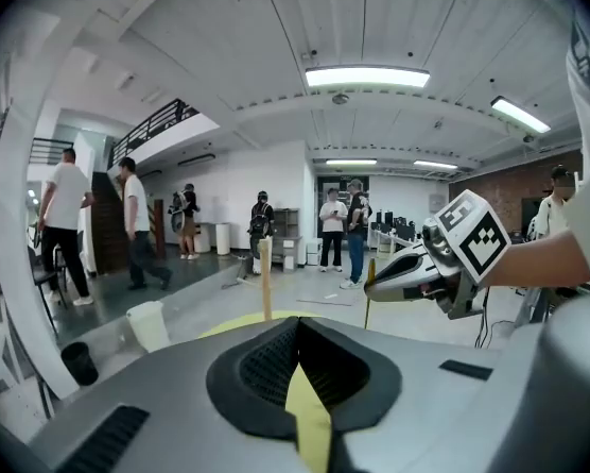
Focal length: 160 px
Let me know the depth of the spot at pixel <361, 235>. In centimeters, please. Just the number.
232.3
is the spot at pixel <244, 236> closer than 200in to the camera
Yes
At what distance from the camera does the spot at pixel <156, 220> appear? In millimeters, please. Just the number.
2776
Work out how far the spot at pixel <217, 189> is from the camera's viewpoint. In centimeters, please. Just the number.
372.6
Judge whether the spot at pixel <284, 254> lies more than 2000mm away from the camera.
Yes
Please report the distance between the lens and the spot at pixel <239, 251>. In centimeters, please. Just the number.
373.9
